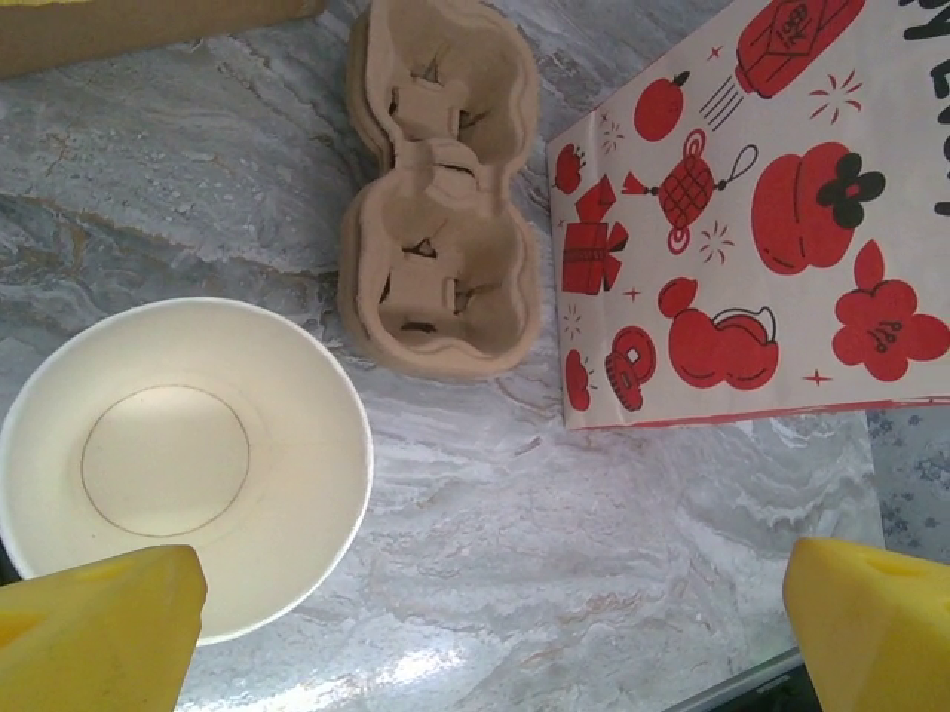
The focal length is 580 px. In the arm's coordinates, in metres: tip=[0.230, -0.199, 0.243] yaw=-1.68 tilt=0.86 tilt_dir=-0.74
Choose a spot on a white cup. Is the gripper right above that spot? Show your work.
White cup: pixel (199, 423)
Going straight down, the gripper lands at: (298, 530)
Gap right in the picture ~ -0.021 m
Gap up in the picture ~ 0.039 m
Picture right, in the arm's axes = (cos(yaw), sin(yaw)) = (cos(-1.68), sin(-1.68)) = (-0.109, -0.994)
Picture up, in the arm's axes = (-sin(yaw), cos(yaw)) = (0.994, -0.109)
Move = gap right * picture right + gap up * picture up = -0.021 * (-0.109, -0.994) + 0.039 * (0.994, -0.109) = (0.041, 0.017) m
New position = tip + move = (0.230, -0.199) + (0.041, 0.017) = (0.271, -0.182) m
Distance to move = sqrt(0.041**2 + 0.017**2) = 0.044 m
Lined up (within 0.02 m)? 0.044 >= 0.02, so no
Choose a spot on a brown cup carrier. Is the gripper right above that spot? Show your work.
Brown cup carrier: pixel (440, 289)
Going straight down, the gripper lands at: (298, 530)
Gap right in the picture ~ 0.102 m
Gap up in the picture ~ 0.125 m
Picture right, in the arm's axes = (cos(yaw), sin(yaw)) = (cos(-1.68), sin(-1.68)) = (-0.109, -0.994)
Picture up, in the arm's axes = (-sin(yaw), cos(yaw)) = (0.994, -0.109)
Move = gap right * picture right + gap up * picture up = 0.102 * (-0.109, -0.994) + 0.125 * (0.994, -0.109) = (0.113, -0.115) m
New position = tip + move = (0.230, -0.199) + (0.113, -0.115) = (0.343, -0.314) m
Distance to move = sqrt(0.113**2 + (-0.115)**2) = 0.161 m
Lined up (within 0.02 m)? 0.161 >= 0.02, so no
